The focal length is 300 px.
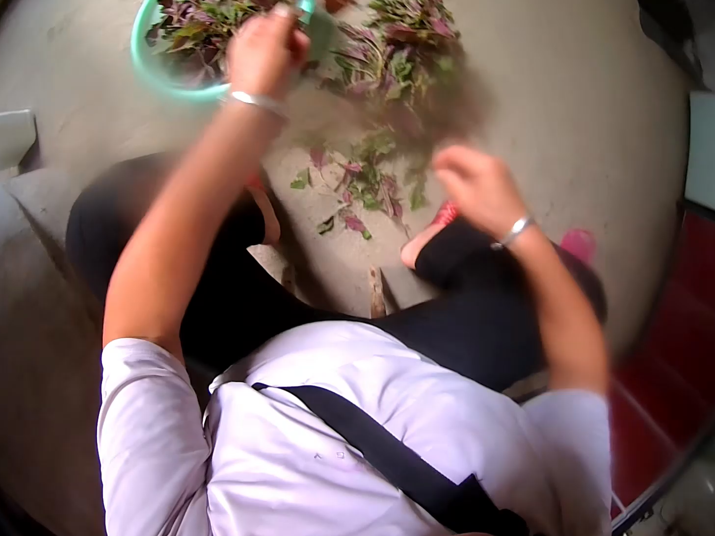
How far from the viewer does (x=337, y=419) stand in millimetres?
188

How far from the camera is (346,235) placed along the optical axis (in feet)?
2.182

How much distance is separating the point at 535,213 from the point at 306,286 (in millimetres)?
641

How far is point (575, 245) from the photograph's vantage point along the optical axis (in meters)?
0.775

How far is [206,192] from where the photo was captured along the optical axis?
7.02 inches

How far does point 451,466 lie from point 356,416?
75 mm

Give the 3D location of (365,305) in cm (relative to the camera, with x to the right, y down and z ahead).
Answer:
(1.9, 9.3, 74.3)

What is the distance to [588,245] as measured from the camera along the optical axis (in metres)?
0.785

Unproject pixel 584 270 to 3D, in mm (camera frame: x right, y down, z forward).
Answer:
(767, 18, 813)

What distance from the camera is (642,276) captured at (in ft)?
2.807

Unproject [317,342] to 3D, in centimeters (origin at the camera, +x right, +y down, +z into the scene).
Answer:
(-4.2, 7.6, 30.1)

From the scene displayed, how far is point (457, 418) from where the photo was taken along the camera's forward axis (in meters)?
0.190

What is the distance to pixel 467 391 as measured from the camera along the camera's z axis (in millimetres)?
216

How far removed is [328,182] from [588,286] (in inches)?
35.84

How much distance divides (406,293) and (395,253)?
114 mm

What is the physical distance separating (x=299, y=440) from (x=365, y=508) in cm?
5.7

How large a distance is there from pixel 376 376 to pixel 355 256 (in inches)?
18.55

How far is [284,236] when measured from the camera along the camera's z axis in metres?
0.641
